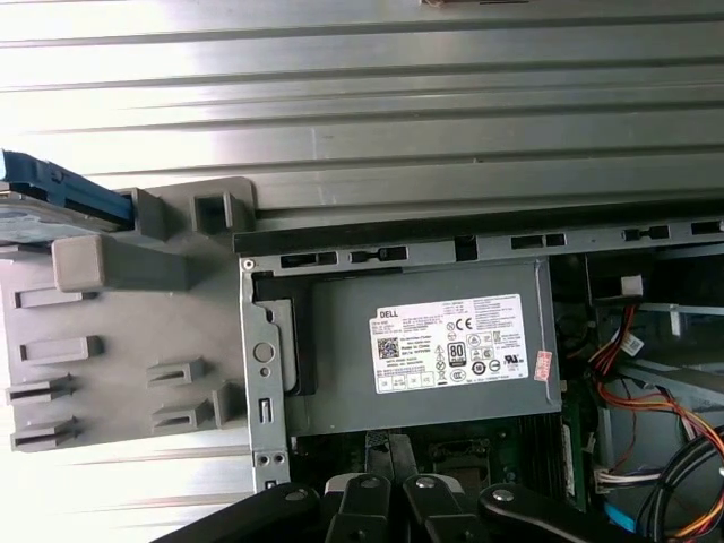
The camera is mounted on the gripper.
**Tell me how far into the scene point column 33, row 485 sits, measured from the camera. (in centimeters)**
The camera is 37.0 cm from point column 33, row 485.

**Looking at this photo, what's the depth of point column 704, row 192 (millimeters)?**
Its depth is about 388 mm.

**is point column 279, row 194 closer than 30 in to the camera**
yes

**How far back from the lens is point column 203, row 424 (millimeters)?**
Looks like 369 mm.

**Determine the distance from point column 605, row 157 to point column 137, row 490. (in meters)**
Roughly 0.491 m.

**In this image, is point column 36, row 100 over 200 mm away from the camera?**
yes

